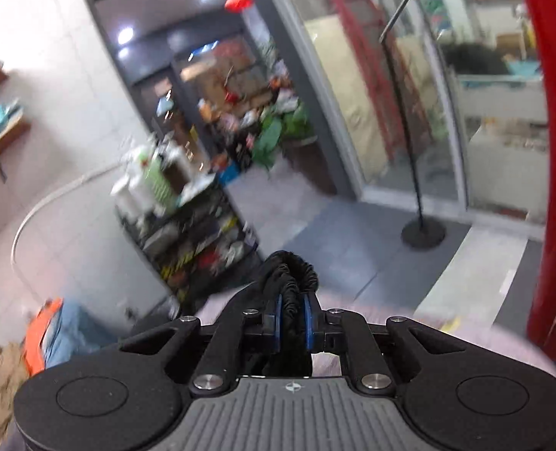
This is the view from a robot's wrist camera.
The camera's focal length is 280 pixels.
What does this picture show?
It shows a blurry, tilted indoor view with a black gripper at the bottom, a dark rack holding various items on the left, and glass panels on the right.
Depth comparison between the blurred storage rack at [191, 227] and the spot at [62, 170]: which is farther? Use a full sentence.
Between the blurred storage rack at [191, 227] and the spot at [62, 170], the one lying at greater depth is the spot at [62, 170].
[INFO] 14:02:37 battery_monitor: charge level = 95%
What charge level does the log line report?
The log line reports a charge level of 95%.
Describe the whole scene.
The view is tilted and blurry, looking across an indoor space with a grey floor and a pale wall. A dark rack with bottles and other items stands on the left, with a green plant beyond it, while glass panels and red vertical shapes are on the right. Black gripper parts fill the bottom edge, with a dark, bunched-looking object just behind them.
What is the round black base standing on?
The floor
